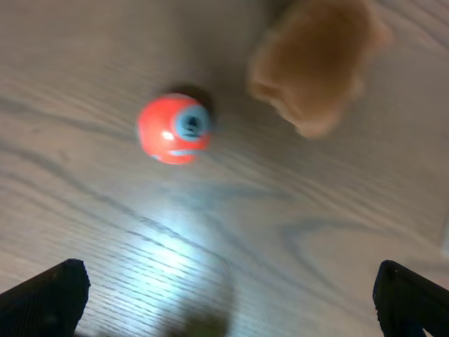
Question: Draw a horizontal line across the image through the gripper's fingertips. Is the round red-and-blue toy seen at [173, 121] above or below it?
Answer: above

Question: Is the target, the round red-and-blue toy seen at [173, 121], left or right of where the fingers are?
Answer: left

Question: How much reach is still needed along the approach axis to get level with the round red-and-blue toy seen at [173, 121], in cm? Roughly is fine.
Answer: 16

